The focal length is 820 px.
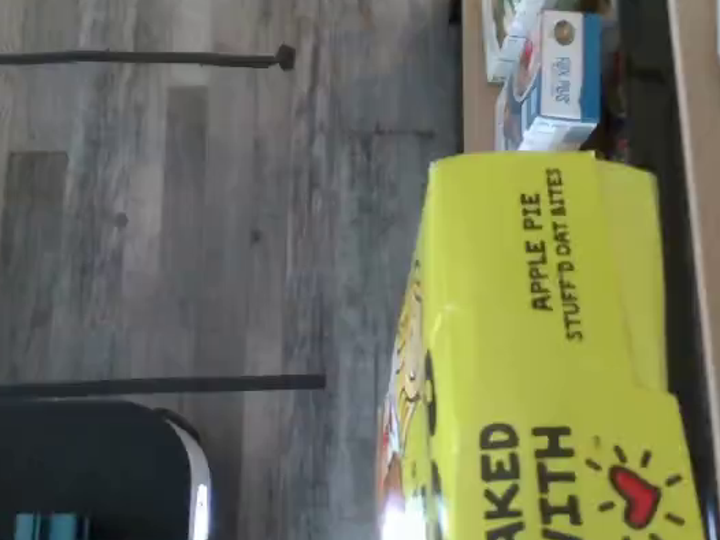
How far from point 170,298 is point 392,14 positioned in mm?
523

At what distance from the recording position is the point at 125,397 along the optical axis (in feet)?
3.388

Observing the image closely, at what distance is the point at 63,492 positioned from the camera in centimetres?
66.6

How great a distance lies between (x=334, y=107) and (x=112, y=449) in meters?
0.641

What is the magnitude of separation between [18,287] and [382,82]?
0.566 m

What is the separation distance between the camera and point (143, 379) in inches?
40.99

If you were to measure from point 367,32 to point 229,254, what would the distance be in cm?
38.9

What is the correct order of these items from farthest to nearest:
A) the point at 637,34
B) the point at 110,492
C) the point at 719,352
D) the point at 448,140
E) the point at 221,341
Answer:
the point at 448,140 → the point at 221,341 → the point at 110,492 → the point at 637,34 → the point at 719,352

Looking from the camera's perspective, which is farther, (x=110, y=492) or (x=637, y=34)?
(x=110, y=492)

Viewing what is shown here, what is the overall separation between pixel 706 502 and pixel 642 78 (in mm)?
199

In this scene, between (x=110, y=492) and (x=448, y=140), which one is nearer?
(x=110, y=492)

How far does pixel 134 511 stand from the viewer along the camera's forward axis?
66.1cm

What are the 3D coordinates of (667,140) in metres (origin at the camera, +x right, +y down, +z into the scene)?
(0.135, -0.057, 0.366)

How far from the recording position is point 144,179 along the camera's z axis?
113.4 centimetres

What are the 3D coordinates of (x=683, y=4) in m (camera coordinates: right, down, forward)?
(0.141, -0.115, 0.367)

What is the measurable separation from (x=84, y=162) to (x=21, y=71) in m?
0.173

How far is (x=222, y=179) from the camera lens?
113.3 cm

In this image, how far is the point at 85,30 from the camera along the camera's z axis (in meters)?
1.212

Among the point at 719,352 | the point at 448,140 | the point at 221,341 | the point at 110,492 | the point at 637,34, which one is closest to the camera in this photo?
the point at 719,352

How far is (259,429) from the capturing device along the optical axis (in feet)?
3.350

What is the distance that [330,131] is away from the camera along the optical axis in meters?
1.158

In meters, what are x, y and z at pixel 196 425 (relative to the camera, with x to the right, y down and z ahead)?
(-0.204, 0.195, 1.023)

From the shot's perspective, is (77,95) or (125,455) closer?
(125,455)
